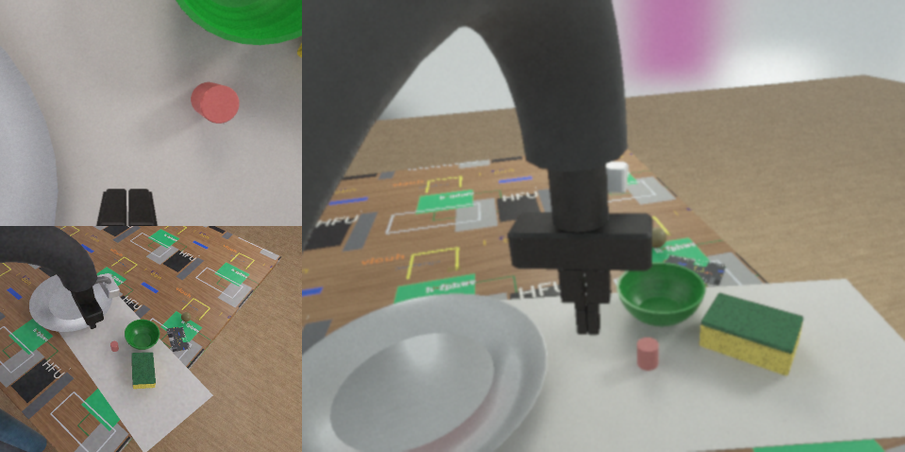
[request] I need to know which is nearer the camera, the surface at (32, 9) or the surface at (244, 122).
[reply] The surface at (32, 9)
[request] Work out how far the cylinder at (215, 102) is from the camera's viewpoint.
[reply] 16.2 centimeters
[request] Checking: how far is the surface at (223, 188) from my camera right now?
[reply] 20.2 centimeters
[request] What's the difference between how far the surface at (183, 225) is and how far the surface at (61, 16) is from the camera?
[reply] 3.4 centimeters
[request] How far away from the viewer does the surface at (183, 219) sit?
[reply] 20.4 centimeters
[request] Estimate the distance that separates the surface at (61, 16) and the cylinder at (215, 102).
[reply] 10.9 centimeters
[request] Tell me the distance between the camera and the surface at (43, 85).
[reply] 17.7 centimeters
